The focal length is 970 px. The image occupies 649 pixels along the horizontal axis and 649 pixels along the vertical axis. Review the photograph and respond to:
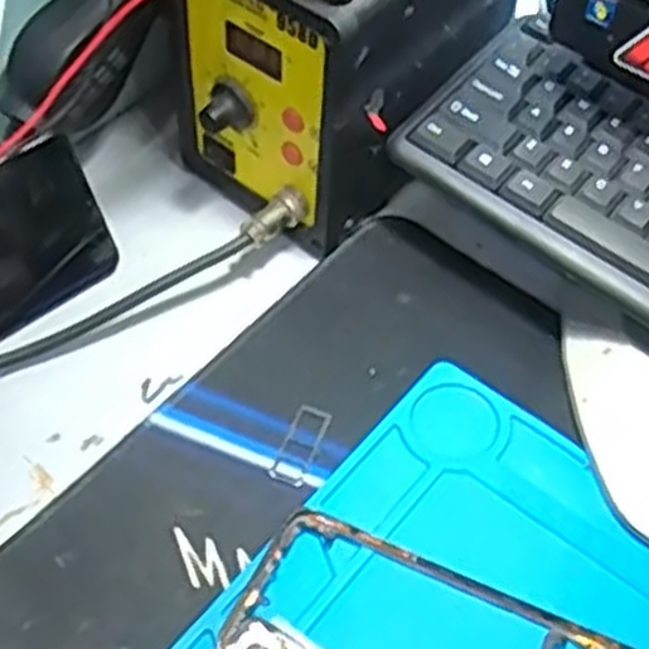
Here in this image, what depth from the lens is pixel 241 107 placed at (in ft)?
1.514

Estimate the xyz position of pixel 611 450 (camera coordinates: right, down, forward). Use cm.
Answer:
(12.6, 5.5, 41.5)

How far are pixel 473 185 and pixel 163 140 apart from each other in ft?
0.617

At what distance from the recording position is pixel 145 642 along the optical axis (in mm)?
370

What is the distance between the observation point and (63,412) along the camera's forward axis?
16.98 inches

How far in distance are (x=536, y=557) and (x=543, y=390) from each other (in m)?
0.084

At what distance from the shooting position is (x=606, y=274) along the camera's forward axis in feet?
1.376

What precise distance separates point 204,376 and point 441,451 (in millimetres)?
113

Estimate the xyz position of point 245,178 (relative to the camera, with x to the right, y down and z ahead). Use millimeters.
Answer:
(-40, -74, 496)

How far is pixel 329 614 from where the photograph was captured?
1.240 ft

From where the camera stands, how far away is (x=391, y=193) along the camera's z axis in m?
0.522

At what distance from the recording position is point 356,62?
0.407m

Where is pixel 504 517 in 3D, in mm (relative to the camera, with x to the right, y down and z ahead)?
(76, 82, 404)

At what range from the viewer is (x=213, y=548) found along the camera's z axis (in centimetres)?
39.5

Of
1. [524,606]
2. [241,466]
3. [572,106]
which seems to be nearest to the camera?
[524,606]

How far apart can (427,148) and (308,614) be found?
219 mm

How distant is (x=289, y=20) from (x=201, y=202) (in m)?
0.134

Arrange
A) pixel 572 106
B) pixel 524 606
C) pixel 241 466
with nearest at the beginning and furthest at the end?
1. pixel 524 606
2. pixel 241 466
3. pixel 572 106

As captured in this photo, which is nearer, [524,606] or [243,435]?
[524,606]

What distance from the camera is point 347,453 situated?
0.422m

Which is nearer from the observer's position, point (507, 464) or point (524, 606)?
point (524, 606)

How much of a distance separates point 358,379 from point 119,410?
108 mm

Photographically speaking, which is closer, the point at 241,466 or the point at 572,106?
the point at 241,466
